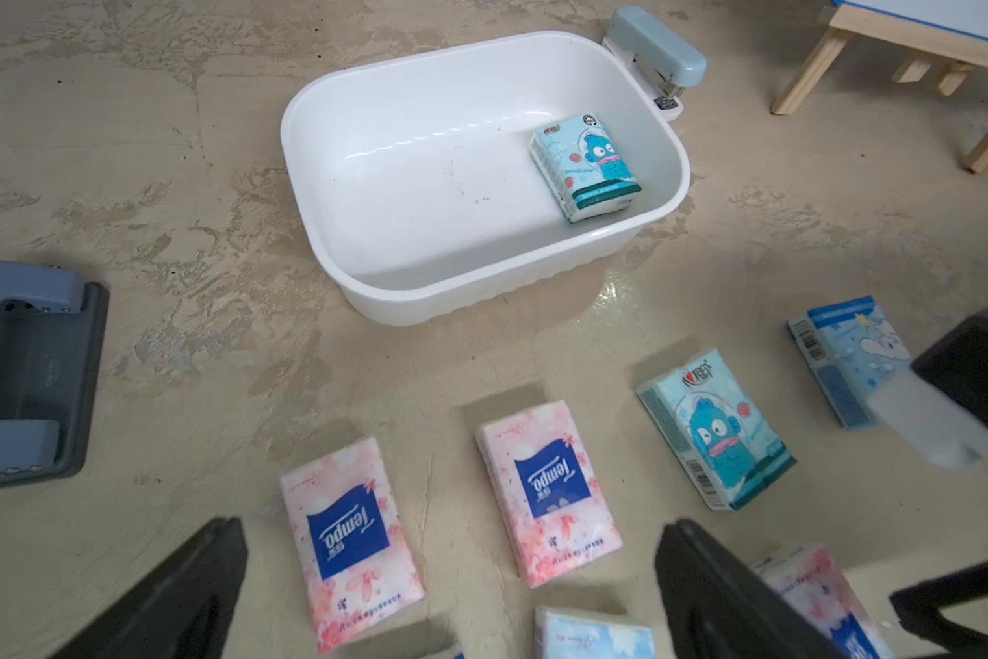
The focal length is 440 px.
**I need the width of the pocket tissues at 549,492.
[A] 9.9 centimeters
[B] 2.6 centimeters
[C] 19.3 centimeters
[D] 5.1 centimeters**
[D]

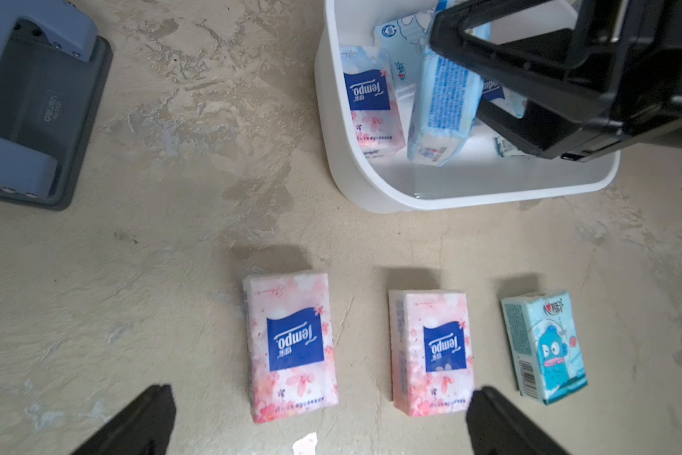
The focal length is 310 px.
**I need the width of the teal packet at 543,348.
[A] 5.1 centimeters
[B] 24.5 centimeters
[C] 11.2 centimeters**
[A]

